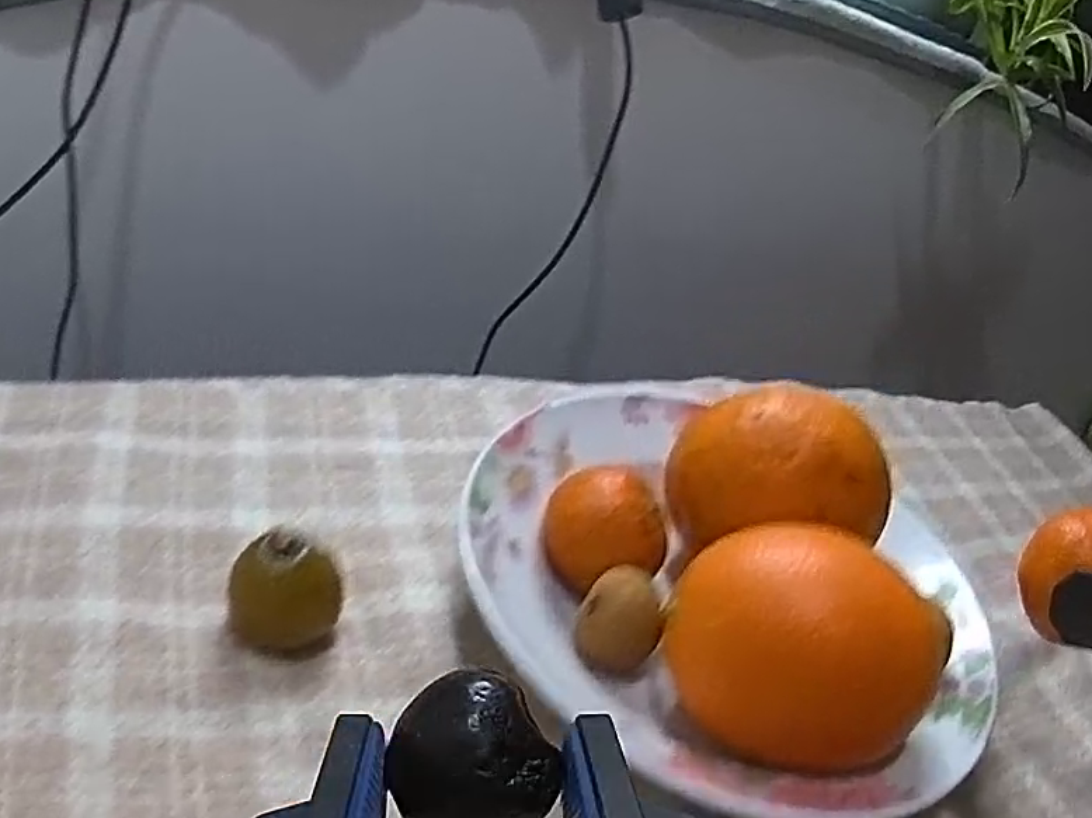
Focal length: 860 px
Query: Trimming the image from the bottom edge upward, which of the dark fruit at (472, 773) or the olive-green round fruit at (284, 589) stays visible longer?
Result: the olive-green round fruit
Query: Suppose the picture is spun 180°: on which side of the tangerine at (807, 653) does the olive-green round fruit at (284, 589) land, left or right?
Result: right
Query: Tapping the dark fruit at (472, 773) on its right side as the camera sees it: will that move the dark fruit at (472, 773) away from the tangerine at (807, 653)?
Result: yes
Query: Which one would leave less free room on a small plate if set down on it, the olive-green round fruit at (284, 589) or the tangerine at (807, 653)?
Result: the tangerine
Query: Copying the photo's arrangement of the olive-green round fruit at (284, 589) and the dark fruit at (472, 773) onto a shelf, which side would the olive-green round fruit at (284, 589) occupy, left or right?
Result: left
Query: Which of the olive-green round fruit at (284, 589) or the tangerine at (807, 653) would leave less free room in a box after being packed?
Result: the tangerine
